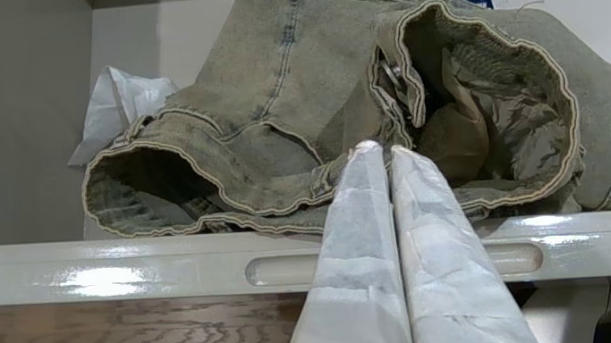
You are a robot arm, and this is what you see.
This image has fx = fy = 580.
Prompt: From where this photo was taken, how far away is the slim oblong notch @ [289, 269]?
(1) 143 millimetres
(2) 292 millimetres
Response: (2)

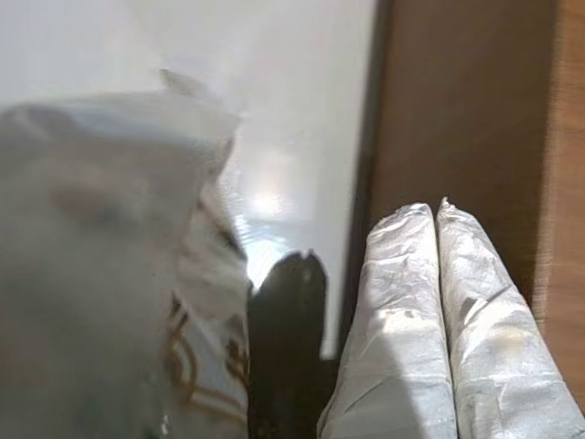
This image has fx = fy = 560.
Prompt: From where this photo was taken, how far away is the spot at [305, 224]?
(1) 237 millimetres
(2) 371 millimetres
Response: (1)

